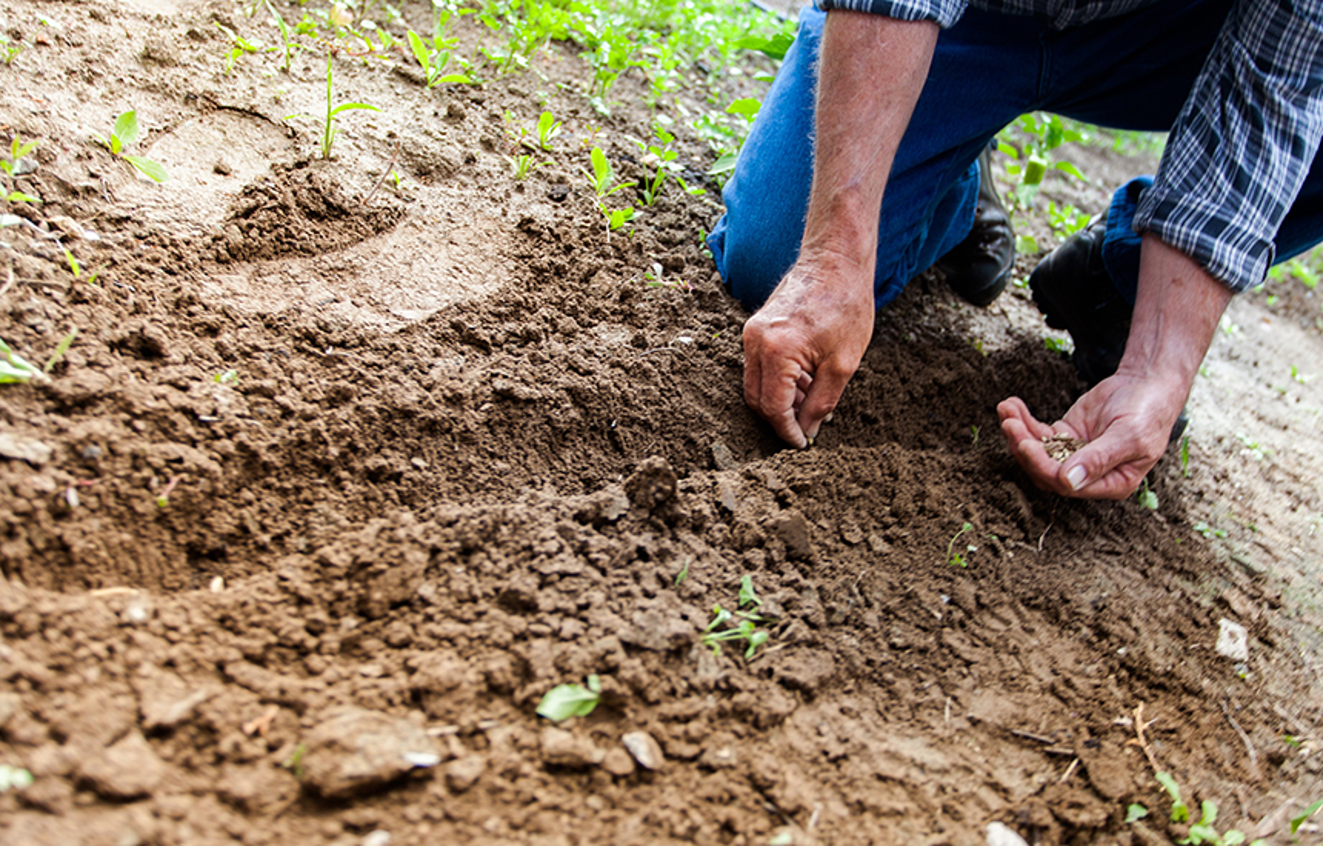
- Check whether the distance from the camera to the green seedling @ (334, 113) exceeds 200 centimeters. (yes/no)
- no
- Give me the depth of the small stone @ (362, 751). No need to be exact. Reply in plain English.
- The small stone @ (362, 751) sits about 51 centimeters away.
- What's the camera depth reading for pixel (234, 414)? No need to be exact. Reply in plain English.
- Maybe 66 centimeters.
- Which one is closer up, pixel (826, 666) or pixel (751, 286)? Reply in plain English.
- Pixel (826, 666) is closer.
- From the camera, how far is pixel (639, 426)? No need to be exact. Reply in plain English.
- Maybe 77 centimeters.
